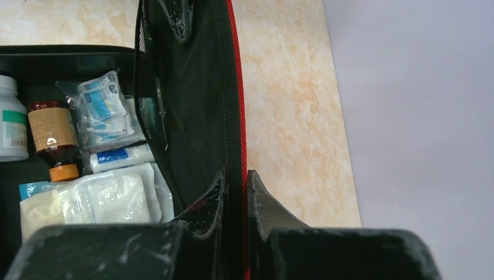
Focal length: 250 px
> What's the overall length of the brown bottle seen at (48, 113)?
10.1 cm
